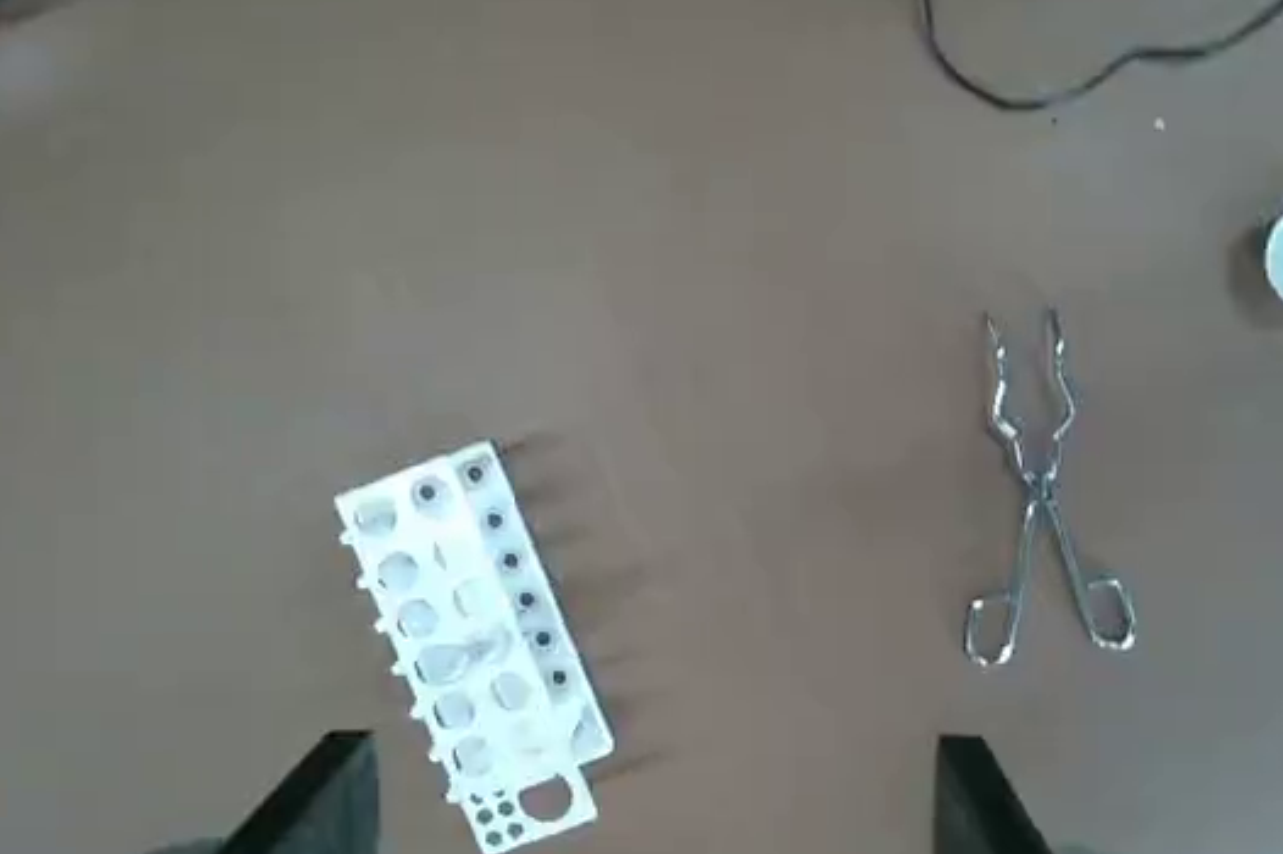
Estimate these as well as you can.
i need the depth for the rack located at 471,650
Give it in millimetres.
approx. 530 mm
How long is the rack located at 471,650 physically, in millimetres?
approx. 223 mm
